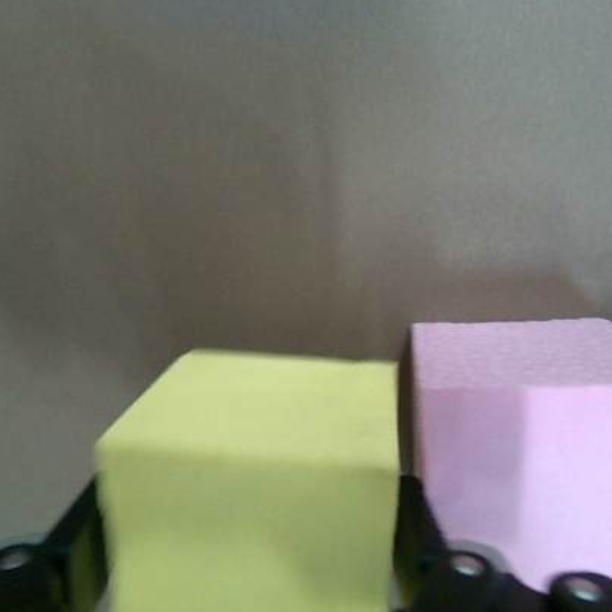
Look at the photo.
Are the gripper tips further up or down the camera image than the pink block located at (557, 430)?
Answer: down
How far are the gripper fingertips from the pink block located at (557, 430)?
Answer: around 8.2 centimetres
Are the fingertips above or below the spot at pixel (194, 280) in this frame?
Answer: below
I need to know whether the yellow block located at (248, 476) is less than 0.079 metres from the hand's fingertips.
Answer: yes
